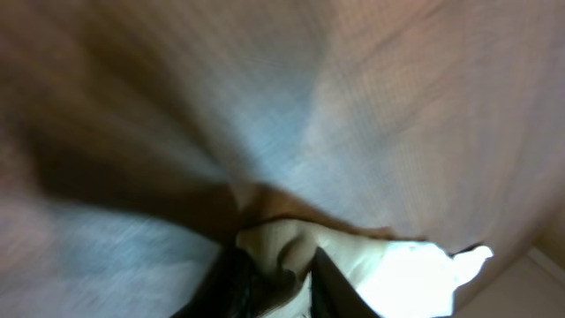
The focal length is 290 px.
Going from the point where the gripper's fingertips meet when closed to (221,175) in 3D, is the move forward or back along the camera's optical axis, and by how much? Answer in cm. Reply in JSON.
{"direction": "back", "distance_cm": 1.7}

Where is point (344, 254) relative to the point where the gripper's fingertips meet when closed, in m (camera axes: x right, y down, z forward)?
(0.029, 0.010, 0.036)

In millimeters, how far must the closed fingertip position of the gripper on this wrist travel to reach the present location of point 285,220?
14

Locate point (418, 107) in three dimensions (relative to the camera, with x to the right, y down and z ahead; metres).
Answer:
(0.051, -0.020, 0.108)

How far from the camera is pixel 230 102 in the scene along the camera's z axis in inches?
2.64

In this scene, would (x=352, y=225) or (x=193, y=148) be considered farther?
(x=352, y=225)

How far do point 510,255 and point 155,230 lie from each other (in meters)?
0.751

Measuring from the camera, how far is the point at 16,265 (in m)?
0.063

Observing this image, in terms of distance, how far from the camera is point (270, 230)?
0.312ft

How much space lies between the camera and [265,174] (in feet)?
0.284

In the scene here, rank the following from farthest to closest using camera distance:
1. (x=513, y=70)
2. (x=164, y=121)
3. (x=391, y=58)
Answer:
(x=513, y=70) > (x=391, y=58) > (x=164, y=121)

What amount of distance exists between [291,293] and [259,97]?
0.192 feet

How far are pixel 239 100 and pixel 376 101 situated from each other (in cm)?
4.8

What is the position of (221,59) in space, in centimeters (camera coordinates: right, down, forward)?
(-1.3, -2.1, 6.0)

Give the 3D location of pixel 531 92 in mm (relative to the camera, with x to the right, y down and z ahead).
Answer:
(136, -37, 155)

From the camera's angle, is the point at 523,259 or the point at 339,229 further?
the point at 523,259

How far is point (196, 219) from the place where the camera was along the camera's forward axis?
0.270ft

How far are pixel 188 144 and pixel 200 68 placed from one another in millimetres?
18

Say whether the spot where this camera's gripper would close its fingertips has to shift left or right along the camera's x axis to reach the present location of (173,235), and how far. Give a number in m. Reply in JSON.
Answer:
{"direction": "left", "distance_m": 0.031}

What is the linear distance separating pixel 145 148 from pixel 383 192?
0.344 feet

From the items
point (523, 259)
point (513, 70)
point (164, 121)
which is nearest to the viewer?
point (164, 121)

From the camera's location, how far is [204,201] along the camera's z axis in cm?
8.0

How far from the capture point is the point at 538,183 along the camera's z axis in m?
0.305

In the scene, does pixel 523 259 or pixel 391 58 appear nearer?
pixel 391 58

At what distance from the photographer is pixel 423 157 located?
13.3 centimetres

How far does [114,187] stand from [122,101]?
0.069 ft

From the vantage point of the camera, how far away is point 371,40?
0.078m
